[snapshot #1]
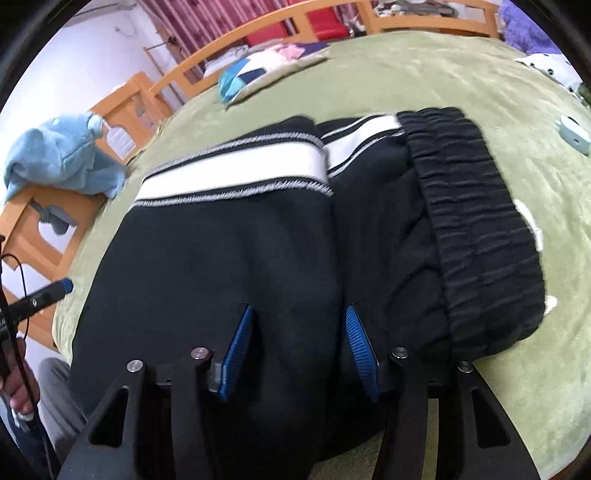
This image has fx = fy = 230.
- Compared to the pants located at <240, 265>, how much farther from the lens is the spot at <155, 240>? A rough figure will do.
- roughly 3 centimeters
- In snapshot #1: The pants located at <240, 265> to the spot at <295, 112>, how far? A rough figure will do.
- roughly 31 centimeters
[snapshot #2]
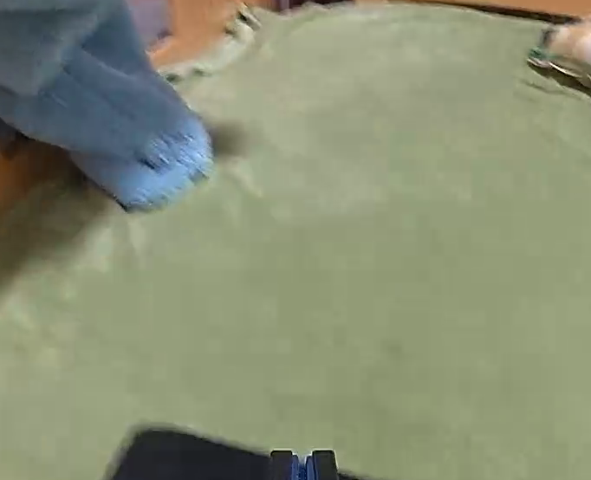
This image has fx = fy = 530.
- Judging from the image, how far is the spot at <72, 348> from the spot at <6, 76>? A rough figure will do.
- roughly 21 centimeters
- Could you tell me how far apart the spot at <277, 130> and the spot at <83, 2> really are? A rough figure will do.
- roughly 27 centimeters
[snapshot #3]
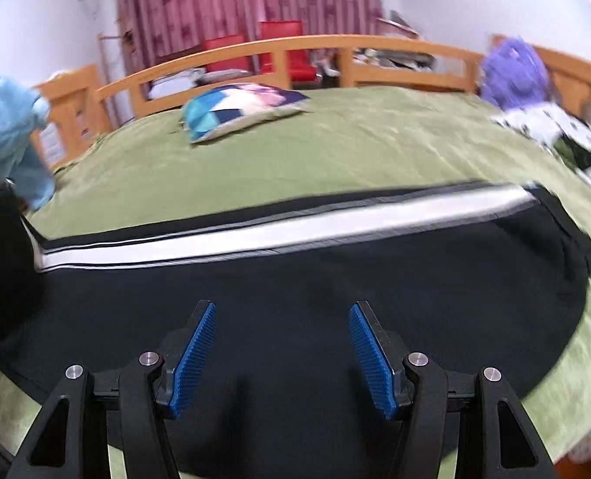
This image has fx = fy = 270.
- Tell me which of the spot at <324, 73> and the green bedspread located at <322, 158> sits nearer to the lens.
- the green bedspread located at <322, 158>
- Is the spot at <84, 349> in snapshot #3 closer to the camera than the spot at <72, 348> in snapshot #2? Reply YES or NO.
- YES
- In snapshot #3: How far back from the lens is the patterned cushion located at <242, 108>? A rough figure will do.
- roughly 63 centimeters
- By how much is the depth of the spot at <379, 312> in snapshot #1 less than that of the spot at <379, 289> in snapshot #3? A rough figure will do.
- 12 centimeters
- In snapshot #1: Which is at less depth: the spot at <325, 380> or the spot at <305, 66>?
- the spot at <325, 380>
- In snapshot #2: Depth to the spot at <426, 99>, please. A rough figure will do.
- roughly 60 centimeters
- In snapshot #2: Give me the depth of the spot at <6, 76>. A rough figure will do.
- roughly 35 centimeters
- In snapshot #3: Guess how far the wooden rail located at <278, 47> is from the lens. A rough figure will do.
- roughly 87 centimeters
